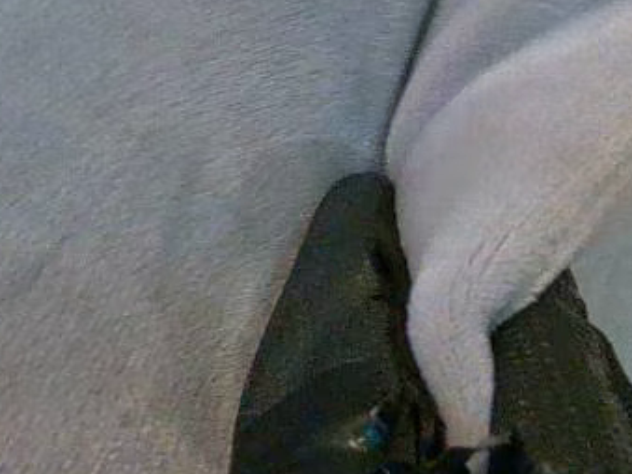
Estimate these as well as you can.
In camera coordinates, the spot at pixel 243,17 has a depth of 9.9 centimetres.
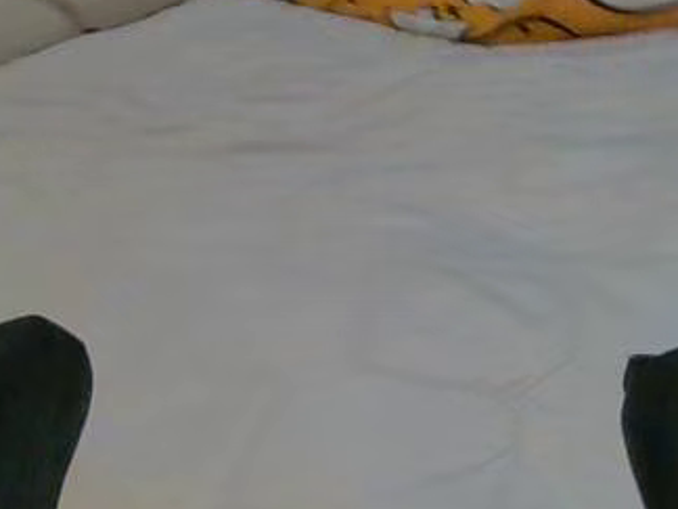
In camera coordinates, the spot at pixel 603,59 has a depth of 80.6 centimetres.
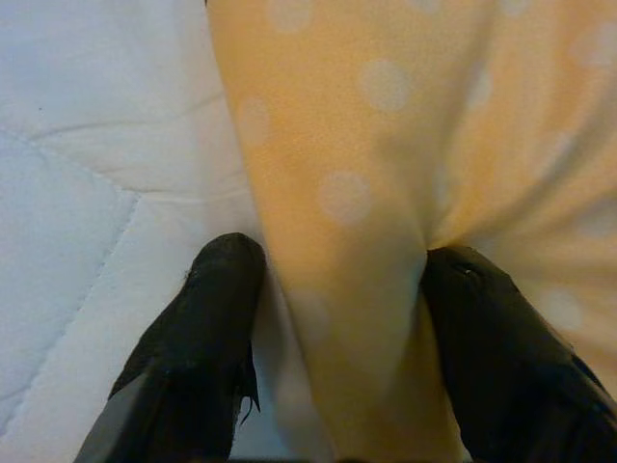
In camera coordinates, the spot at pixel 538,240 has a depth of 9.7 centimetres.
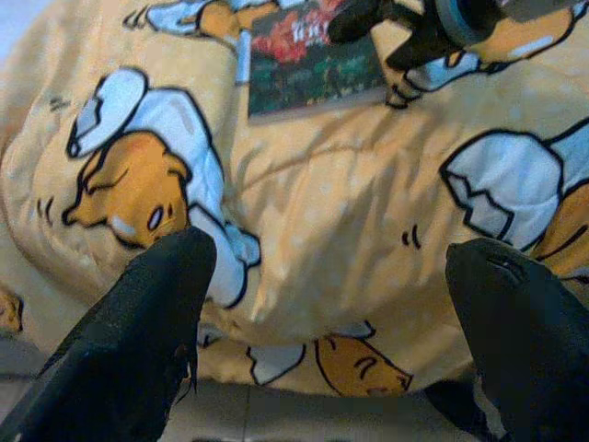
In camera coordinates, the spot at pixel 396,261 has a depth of 36.1 centimetres.
